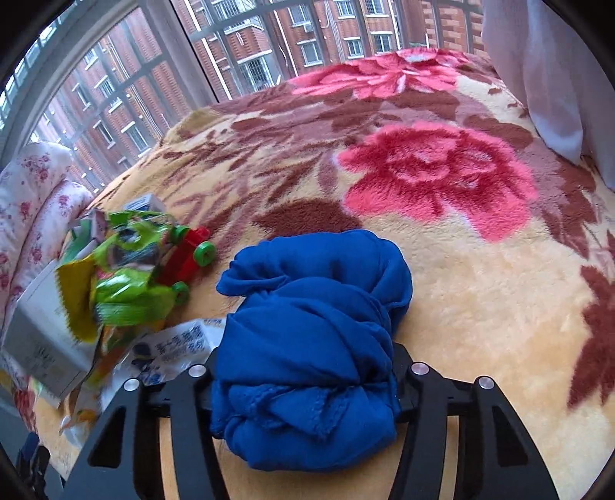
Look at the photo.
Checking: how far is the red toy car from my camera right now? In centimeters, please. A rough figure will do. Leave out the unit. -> 17
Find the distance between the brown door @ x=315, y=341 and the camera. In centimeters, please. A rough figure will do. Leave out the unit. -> No brown door in this image
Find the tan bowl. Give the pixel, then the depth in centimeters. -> Not visible
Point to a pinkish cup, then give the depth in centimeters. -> Not in frame
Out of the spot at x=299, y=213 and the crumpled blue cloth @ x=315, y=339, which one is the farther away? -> spot at x=299, y=213
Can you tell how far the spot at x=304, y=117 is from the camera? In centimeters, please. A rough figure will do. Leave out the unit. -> 28
